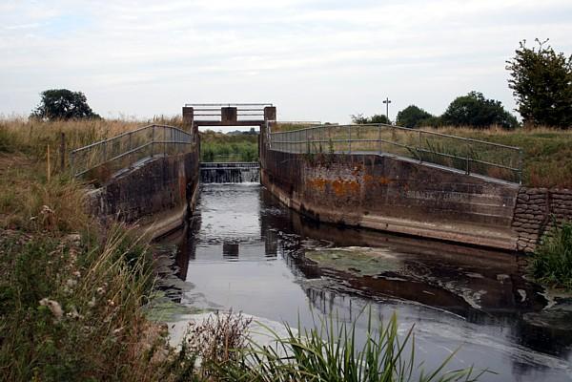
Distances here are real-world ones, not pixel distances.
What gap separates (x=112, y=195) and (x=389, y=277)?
6632 mm

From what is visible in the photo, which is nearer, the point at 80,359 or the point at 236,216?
the point at 80,359

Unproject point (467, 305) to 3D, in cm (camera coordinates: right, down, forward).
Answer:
(326, 204, 1108)

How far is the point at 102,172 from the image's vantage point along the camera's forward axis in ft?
48.2

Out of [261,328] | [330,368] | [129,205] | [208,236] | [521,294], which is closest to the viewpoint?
[330,368]

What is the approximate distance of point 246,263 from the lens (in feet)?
49.5

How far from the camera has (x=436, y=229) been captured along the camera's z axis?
1755cm

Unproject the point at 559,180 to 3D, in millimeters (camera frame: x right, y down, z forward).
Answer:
(6820, -274, 15414)

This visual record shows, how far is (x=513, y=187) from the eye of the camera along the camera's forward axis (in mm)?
15805

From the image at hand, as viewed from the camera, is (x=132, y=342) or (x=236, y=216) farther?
(x=236, y=216)

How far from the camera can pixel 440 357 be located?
836 cm

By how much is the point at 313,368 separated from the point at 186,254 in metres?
11.1

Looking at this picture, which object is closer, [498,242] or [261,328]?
[261,328]

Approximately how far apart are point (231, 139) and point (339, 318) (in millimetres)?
57974

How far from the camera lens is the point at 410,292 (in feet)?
38.9

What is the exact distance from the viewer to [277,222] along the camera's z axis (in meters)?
22.3

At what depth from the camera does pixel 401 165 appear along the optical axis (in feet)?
62.3

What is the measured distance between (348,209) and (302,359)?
1538 centimetres

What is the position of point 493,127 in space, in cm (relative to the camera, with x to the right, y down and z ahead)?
(891, -272, 2653)

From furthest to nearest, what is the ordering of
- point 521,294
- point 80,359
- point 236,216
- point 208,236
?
point 236,216, point 208,236, point 521,294, point 80,359

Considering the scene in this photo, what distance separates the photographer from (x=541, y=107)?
26516 mm

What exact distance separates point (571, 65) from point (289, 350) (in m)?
23.9

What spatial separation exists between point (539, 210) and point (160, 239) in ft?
33.7
